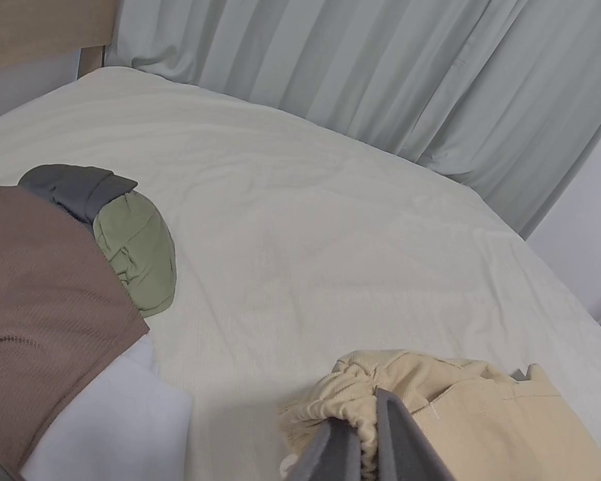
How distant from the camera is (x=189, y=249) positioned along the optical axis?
324 mm

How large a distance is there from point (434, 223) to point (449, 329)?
39.6 centimetres

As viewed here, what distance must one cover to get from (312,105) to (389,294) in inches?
39.07

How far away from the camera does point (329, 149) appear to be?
2.830 ft

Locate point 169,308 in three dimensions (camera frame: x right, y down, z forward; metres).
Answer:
(-0.133, 0.065, 0.258)

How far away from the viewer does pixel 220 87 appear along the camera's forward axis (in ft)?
3.38

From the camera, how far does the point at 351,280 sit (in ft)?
1.21

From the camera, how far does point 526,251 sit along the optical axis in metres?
0.88

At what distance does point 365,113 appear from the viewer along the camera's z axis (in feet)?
3.76

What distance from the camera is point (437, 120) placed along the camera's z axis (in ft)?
3.68

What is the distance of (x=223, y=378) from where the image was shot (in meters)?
0.22

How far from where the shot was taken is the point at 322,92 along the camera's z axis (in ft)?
3.50

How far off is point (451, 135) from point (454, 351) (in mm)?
1273

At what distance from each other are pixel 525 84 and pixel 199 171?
158.9 centimetres

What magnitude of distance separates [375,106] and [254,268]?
110.7cm

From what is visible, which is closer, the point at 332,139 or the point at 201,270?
the point at 201,270

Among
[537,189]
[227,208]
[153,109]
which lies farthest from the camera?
[537,189]

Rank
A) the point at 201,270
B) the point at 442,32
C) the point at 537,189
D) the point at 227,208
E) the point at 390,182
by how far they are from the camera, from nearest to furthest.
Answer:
the point at 201,270, the point at 227,208, the point at 390,182, the point at 442,32, the point at 537,189

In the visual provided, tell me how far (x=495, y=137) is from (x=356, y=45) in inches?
35.43

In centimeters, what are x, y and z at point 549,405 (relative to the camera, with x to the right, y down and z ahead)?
(26.6, 18.6, 17.9)

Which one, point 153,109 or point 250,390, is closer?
point 250,390

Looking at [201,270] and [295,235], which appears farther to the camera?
[295,235]

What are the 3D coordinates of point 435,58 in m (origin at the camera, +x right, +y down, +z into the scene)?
(0.573, -0.851, 0.984)
